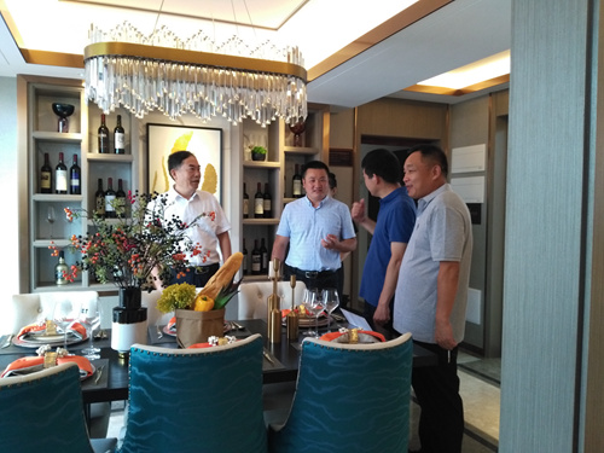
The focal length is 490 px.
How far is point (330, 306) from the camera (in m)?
2.314
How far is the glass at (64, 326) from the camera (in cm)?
197.7
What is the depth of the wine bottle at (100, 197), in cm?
379.3
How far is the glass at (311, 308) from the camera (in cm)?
244.0
